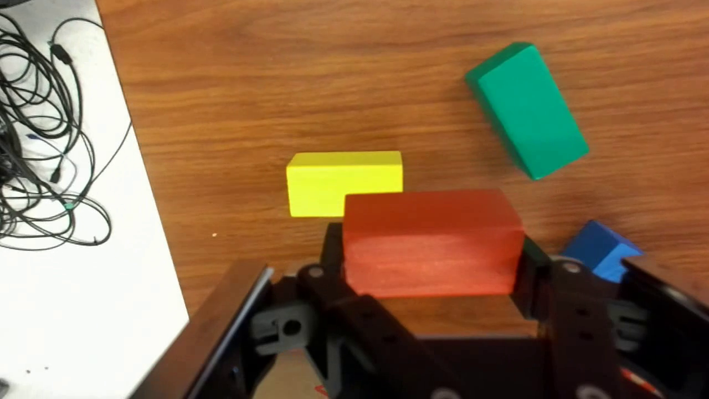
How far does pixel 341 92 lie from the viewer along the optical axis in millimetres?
222

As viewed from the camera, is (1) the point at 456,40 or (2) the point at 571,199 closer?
(1) the point at 456,40

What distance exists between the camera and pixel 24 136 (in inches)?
40.68

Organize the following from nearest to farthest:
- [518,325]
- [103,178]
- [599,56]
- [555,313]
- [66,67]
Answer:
1. [555,313]
2. [599,56]
3. [518,325]
4. [66,67]
5. [103,178]

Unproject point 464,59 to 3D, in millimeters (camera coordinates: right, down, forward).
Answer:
(56, -73, 210)

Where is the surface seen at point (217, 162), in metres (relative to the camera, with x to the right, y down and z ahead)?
(-0.082, -0.023, 0.242)

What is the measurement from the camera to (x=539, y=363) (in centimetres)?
8.8

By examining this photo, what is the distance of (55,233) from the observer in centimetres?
115.7

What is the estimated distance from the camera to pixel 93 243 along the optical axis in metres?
1.159

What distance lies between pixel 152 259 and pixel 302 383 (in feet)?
3.376

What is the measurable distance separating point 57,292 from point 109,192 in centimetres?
41.3

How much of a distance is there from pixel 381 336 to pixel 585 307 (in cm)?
5.1

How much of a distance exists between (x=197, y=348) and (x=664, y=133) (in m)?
0.246

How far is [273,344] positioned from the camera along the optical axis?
116 mm

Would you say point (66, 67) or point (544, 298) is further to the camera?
point (66, 67)

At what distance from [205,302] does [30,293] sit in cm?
151.3

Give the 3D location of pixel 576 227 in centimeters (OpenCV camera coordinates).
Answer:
(13.0, 1.6, 23.8)

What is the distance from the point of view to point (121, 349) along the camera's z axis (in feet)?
4.303

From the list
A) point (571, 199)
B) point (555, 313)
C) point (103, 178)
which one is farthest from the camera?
point (103, 178)

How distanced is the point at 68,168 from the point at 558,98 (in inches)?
48.29

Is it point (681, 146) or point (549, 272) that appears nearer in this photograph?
point (549, 272)

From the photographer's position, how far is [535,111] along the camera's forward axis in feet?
0.619

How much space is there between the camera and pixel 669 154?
220mm
